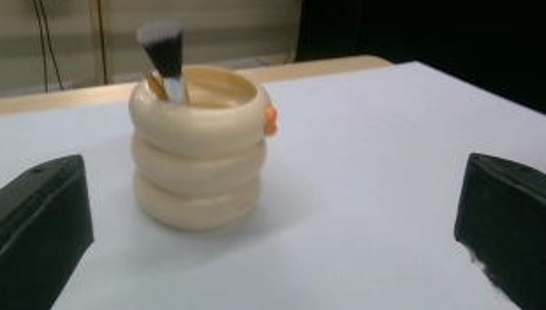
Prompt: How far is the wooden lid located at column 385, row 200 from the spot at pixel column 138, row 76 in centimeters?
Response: not in frame

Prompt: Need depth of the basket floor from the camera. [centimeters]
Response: not in this picture

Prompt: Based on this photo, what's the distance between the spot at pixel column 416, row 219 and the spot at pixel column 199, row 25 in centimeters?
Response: 147.6

